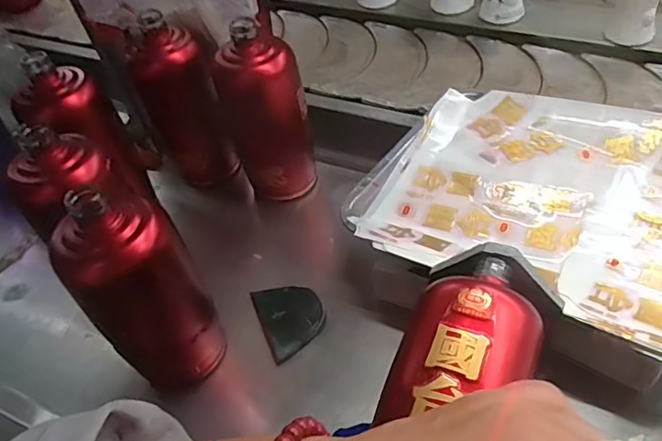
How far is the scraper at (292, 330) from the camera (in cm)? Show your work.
Endpoints: (253, 291), (279, 365)
Physical size ≈ 7.3 cm
Apparent size = √((279 - 253)² + (365 - 291)²) = 78 px
Focal length ≈ 550 px
Depth = focal length · physical size / apparent size = 550 · 7.3 / 78 = 51.5 cm
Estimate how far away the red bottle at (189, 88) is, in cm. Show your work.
Endpoints: (142, 13), (221, 185)
Physical size ≈ 20.7 cm
Apparent size = √((221 - 142)² + (185 - 13)²) = 189 px
Depth = focal length · physical size / apparent size = 550 · 20.7 / 189 = 60.2 cm
